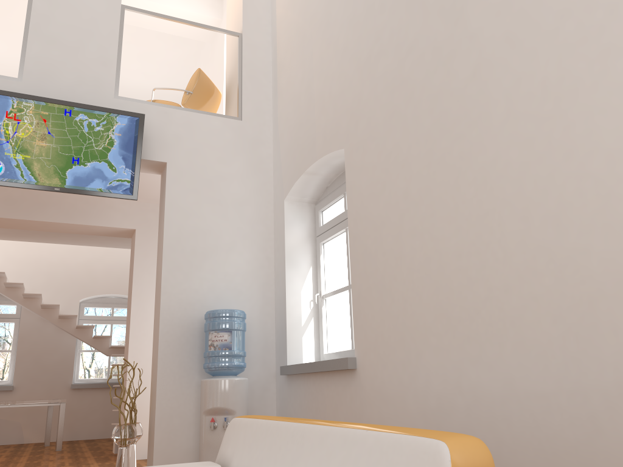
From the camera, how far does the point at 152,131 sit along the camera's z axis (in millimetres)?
5368

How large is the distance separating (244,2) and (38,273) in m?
7.04

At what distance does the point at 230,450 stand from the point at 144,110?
367 cm

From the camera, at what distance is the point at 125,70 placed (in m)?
5.45

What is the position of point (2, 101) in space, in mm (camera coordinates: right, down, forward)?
(-2645, -1134, 4622)

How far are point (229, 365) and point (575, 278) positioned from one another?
3.14 m

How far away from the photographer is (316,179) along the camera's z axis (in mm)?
5150

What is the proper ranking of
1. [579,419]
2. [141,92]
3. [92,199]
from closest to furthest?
[579,419] < [141,92] < [92,199]

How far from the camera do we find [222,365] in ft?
15.1

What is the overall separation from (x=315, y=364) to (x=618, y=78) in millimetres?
2958

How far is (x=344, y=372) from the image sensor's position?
3.97 meters

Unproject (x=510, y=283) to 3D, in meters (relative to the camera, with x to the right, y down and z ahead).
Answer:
(0.94, 0.23, 2.55)

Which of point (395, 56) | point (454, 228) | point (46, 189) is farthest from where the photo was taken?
point (46, 189)

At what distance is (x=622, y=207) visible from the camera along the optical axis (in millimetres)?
2063

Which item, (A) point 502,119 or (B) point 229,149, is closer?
(A) point 502,119

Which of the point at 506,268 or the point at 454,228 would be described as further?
the point at 454,228

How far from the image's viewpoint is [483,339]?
268 cm

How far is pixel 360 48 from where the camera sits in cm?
418

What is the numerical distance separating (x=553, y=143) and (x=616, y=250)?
1.87 feet

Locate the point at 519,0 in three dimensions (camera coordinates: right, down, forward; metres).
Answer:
(1.02, -1.15, 2.66)

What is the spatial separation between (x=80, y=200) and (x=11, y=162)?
2692 mm

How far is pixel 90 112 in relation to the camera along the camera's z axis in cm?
491

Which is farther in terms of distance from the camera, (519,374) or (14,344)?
(14,344)
